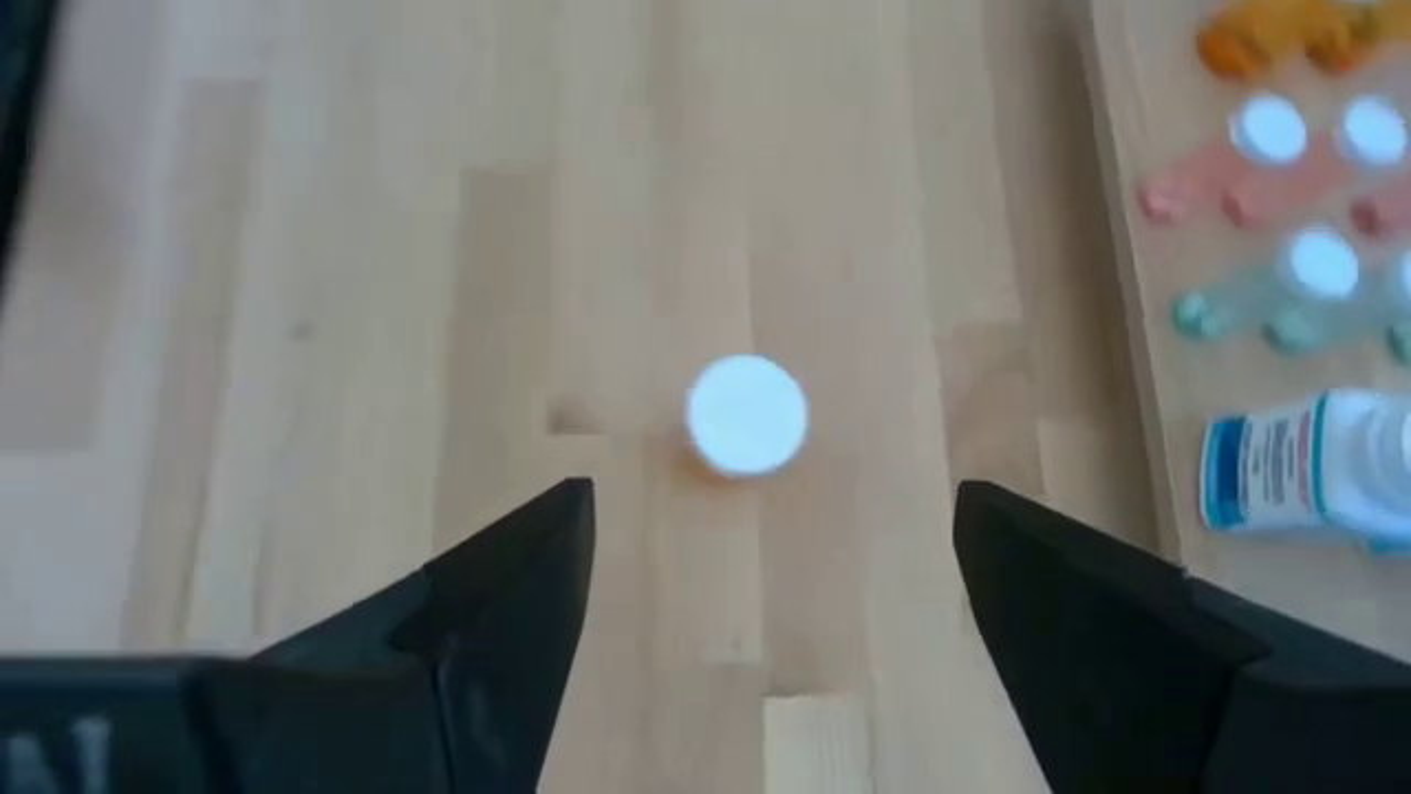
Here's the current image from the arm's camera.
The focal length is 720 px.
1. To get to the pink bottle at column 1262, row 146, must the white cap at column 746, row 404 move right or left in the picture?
Right
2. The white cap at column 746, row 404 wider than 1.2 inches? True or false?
True
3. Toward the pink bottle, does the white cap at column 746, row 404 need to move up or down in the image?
Up
